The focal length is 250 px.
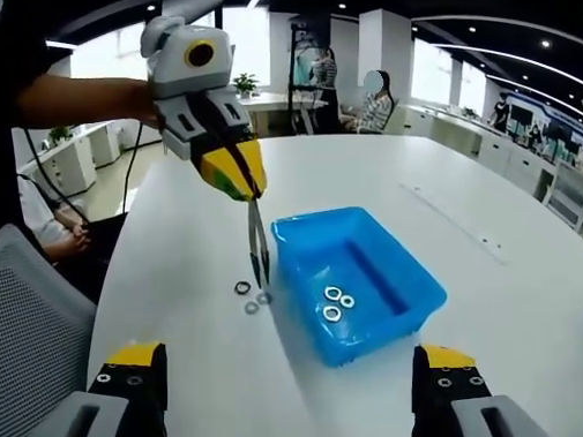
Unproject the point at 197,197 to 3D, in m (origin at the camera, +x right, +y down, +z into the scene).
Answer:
(-0.179, -0.042, 0.445)

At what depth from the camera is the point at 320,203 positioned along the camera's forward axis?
42.4 cm

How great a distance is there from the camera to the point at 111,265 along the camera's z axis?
0.276 meters

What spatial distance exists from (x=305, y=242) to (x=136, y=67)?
14.625 ft

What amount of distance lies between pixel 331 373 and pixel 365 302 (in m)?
0.088

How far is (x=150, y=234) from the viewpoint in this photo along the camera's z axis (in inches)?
13.42

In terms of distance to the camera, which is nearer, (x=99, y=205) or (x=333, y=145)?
(x=333, y=145)

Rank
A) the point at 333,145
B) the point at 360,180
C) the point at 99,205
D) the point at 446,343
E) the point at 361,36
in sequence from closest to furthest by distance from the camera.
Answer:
the point at 446,343 → the point at 360,180 → the point at 333,145 → the point at 99,205 → the point at 361,36

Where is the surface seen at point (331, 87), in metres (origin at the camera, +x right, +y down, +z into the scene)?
(0.363, -1.209, 1.983)

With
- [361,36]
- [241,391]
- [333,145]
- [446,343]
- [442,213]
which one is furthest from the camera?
[361,36]

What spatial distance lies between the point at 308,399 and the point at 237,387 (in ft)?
0.195

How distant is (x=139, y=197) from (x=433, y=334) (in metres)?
0.565

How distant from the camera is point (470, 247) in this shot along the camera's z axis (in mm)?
321

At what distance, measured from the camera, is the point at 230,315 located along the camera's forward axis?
0.226 metres

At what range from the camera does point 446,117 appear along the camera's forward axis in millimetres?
2651

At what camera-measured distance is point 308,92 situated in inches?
83.87

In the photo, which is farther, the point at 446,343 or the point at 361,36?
the point at 361,36

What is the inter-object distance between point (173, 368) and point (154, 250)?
18.9 cm

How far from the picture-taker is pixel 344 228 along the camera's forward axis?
315mm

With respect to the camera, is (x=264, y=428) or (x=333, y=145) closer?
(x=264, y=428)

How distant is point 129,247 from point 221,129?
0.814ft

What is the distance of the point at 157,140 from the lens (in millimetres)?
3860

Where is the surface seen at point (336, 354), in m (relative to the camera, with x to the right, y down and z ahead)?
(0.033, 0.099, 0.156)
